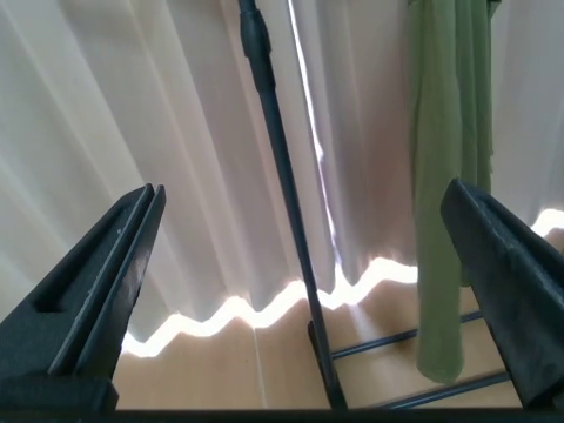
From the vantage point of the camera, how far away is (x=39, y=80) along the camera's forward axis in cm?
71.4

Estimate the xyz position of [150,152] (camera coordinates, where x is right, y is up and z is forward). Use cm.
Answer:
(-28.9, 13.1, 83.2)

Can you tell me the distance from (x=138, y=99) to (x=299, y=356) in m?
0.764

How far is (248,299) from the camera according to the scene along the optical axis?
1094mm

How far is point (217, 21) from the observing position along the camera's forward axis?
0.710 m

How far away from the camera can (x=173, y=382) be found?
3.491 feet

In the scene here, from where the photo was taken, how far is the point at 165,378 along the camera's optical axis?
42.50 inches

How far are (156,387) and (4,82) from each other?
842 millimetres

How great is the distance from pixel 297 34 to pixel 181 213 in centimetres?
48.2

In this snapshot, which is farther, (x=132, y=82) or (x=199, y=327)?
(x=199, y=327)

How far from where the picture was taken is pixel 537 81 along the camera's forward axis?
840 mm

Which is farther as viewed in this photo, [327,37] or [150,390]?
[150,390]

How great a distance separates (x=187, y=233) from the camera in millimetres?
961

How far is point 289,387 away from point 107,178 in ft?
2.242

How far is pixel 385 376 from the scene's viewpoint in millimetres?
948

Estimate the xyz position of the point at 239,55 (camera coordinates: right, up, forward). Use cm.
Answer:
(-8.4, 30.2, 73.6)

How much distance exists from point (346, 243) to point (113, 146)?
62.5 centimetres

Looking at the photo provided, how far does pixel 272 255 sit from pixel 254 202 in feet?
0.572

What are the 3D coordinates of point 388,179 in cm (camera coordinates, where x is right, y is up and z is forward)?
(25.7, 7.9, 94.0)

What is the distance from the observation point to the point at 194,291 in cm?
107.3

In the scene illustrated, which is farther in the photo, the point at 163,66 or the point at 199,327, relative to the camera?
the point at 199,327
